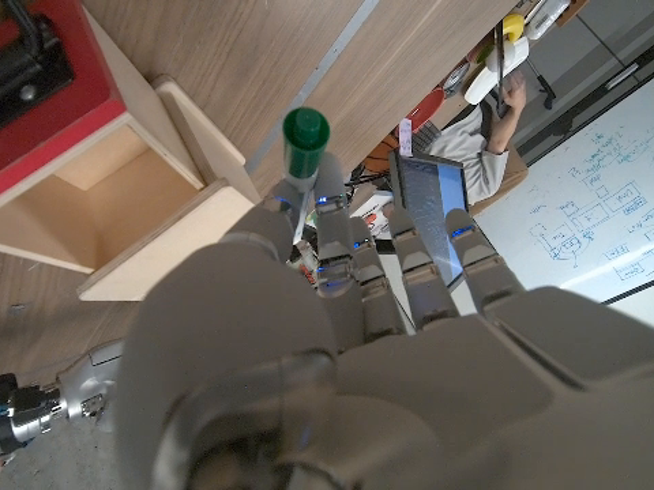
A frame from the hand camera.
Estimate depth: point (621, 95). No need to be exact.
I'd say 1546 mm.
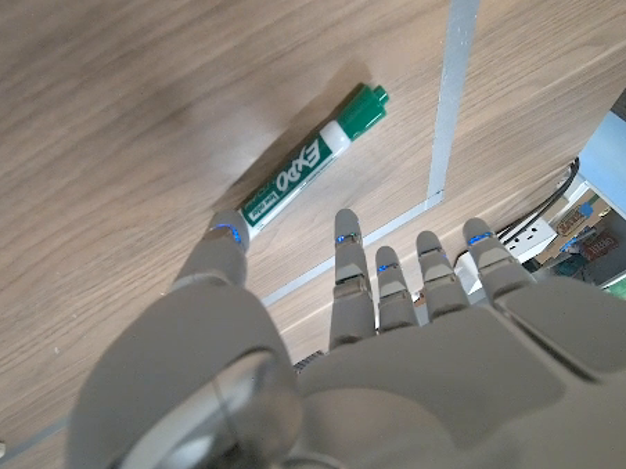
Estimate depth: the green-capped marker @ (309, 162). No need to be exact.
I'd say 175 mm.
